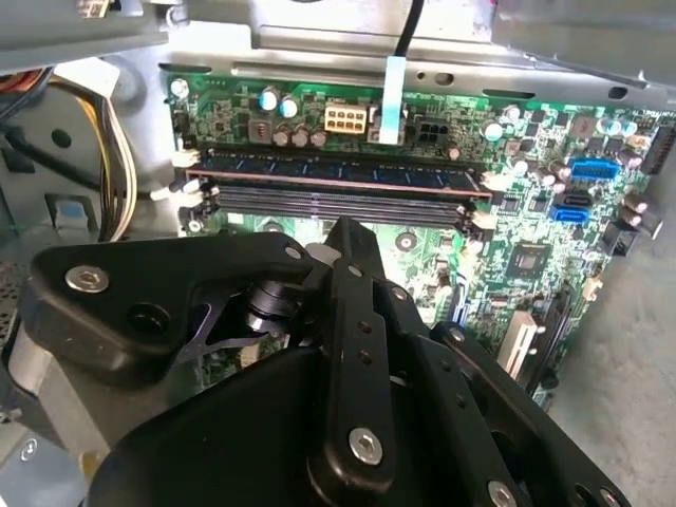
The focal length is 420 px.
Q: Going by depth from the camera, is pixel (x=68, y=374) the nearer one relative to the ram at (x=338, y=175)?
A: yes
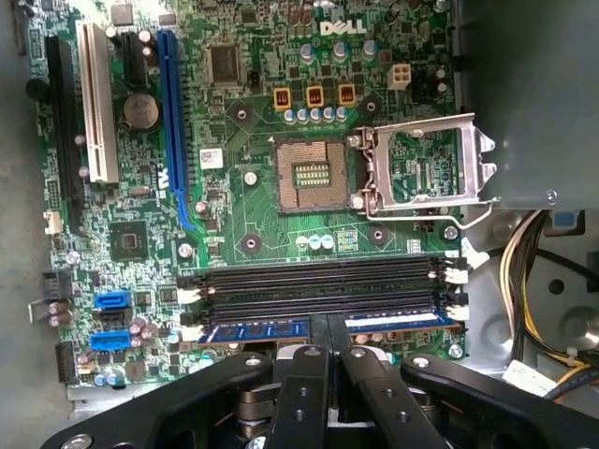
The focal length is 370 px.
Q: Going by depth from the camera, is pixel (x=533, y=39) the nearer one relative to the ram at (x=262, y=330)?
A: yes
